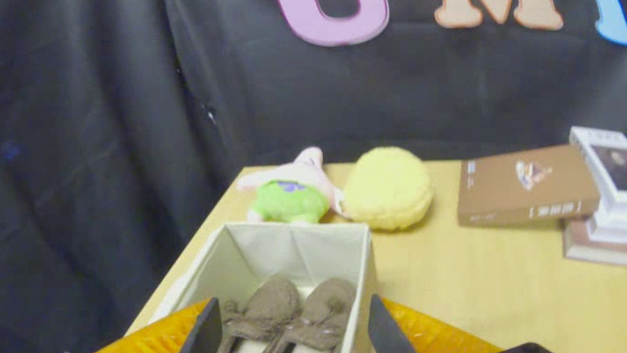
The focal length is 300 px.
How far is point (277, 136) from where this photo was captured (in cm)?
91.7

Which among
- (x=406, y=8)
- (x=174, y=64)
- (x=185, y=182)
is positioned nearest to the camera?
(x=406, y=8)

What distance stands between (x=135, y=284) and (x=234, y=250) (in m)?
0.593

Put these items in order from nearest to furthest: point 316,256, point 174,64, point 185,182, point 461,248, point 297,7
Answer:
point 316,256 → point 461,248 → point 297,7 → point 174,64 → point 185,182

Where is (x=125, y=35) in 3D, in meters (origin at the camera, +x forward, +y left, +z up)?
(0.620, 0.511, 0.461)

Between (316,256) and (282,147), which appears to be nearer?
(316,256)

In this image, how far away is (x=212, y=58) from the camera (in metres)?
0.768

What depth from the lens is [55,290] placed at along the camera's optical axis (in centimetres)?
48.5

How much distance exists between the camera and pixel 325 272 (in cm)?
38.6

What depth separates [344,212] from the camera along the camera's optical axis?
0.557 metres

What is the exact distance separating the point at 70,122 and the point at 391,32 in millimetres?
829

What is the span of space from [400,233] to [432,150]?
15.52 inches

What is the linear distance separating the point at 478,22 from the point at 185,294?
0.814m

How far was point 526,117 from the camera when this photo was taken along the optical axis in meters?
0.629

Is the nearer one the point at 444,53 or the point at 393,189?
the point at 393,189

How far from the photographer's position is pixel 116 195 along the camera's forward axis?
0.684 metres

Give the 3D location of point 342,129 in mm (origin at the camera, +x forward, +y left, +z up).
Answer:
(839, -83, 155)

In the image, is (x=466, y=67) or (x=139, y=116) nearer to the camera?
(x=466, y=67)

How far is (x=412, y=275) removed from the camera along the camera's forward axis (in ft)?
1.385

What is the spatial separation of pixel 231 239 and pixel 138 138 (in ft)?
1.888

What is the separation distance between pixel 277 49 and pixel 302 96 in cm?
16.7

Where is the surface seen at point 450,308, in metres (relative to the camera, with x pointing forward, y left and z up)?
(0.357, -0.199, -0.213)

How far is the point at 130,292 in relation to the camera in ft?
2.301
